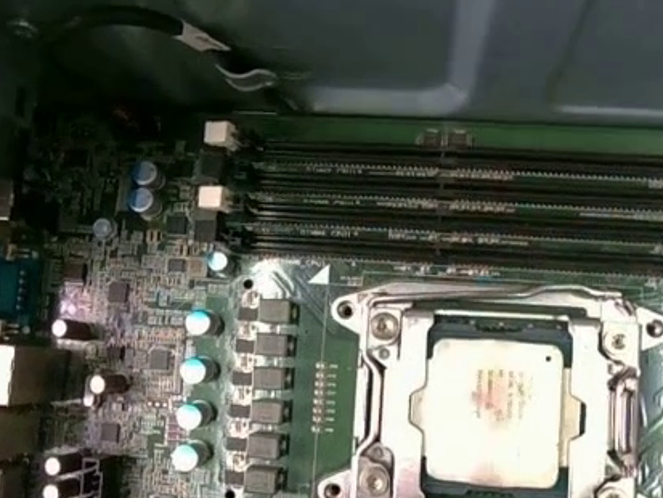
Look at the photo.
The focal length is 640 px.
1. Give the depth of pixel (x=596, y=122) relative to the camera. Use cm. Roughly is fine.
20 cm
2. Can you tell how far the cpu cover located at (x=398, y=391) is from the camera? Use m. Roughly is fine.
0.19 m
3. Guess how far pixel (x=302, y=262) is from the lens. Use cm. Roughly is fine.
20 cm
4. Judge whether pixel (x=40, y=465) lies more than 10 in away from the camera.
no
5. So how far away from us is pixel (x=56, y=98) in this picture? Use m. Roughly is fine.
0.22 m
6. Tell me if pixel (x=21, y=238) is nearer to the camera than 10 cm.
no
